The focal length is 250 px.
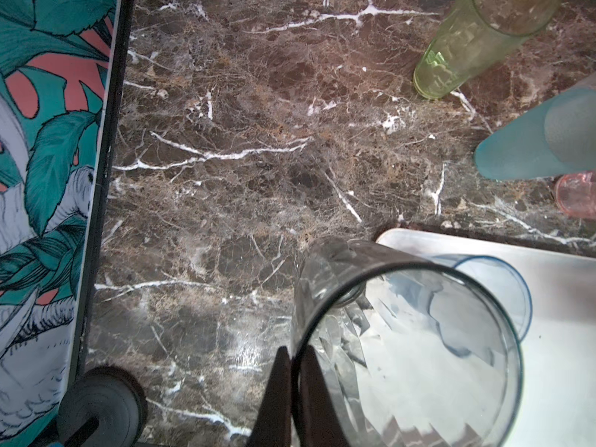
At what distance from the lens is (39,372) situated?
0.357 metres

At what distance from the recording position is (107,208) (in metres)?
0.360

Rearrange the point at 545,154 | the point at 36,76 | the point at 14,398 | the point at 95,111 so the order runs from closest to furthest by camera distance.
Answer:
the point at 545,154 → the point at 36,76 → the point at 14,398 → the point at 95,111

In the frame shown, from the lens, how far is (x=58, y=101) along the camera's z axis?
13.04 inches

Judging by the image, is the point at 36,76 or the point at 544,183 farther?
the point at 544,183

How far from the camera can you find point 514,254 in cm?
36.4

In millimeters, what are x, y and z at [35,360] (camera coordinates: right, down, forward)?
(-363, 177, 347)

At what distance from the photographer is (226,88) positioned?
36.5cm

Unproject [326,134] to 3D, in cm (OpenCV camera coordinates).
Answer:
(4.1, -12.3, 36.7)

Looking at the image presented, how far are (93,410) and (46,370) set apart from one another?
4.19 inches

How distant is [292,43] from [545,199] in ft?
1.407

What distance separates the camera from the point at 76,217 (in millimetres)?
384

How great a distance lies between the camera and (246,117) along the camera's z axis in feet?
1.197

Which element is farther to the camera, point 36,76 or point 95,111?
point 95,111

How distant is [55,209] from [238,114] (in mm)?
285

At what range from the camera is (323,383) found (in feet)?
0.244

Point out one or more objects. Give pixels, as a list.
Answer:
- smoky glass (408, 348)

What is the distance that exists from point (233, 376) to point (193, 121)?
34.7 cm
